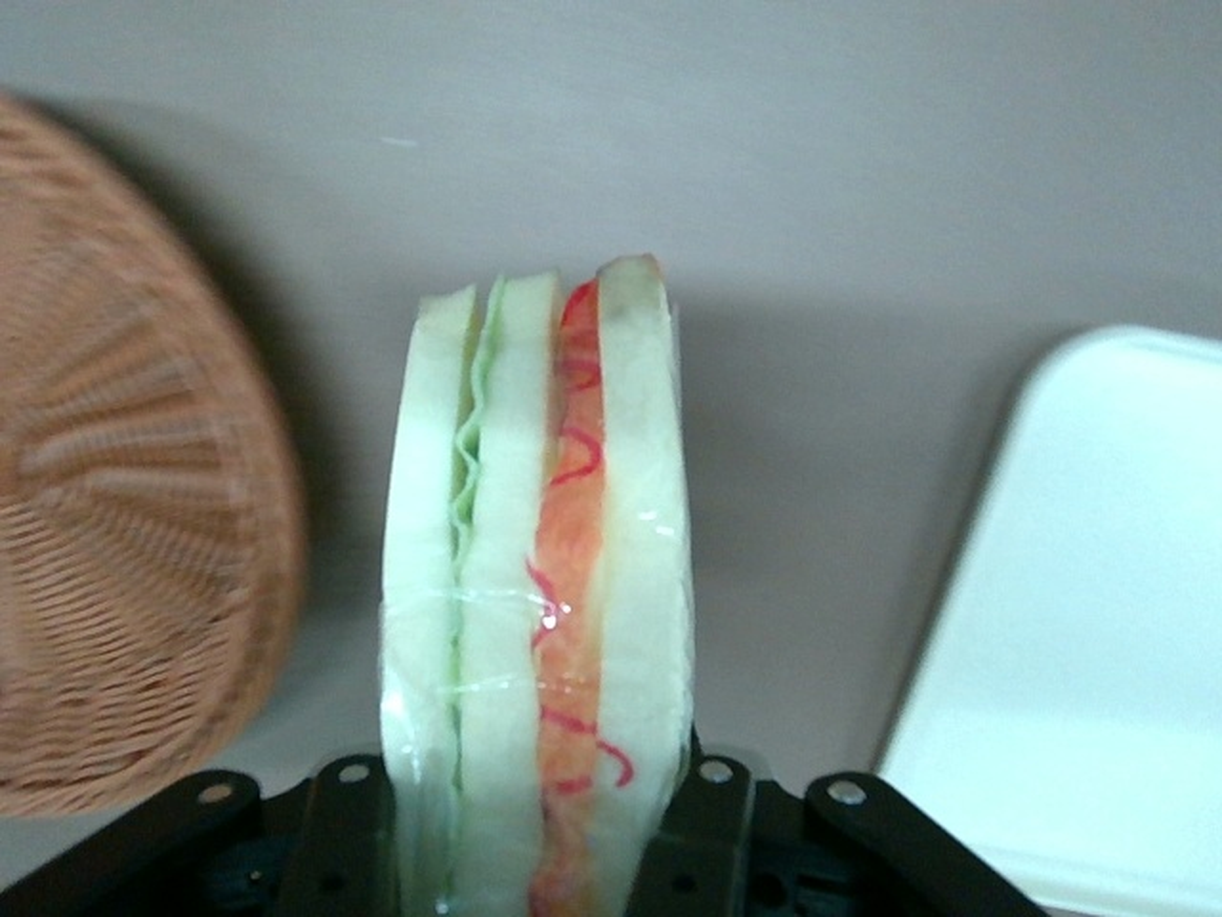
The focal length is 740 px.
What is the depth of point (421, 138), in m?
0.265
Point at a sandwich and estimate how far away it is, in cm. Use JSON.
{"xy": [537, 558], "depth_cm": 11.1}
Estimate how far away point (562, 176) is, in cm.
26.7
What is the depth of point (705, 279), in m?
0.277
